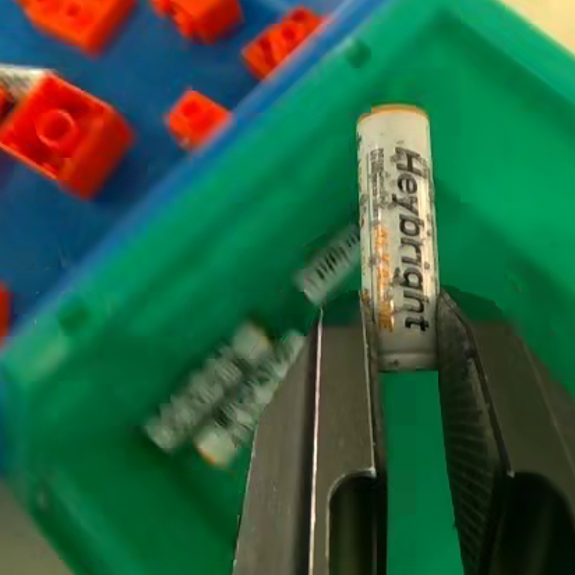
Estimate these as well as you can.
lens-to-battery distance (centimetres)	10
